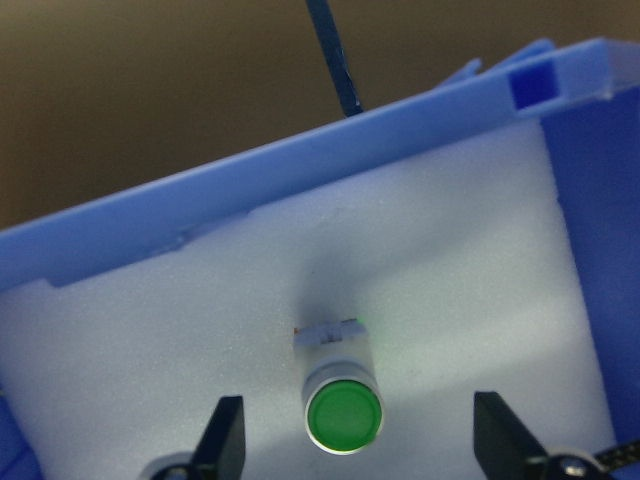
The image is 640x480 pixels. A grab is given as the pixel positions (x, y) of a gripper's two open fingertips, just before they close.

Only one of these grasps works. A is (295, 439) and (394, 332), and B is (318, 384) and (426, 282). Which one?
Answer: A

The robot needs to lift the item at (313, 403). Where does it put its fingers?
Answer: [[279, 389], [394, 365]]

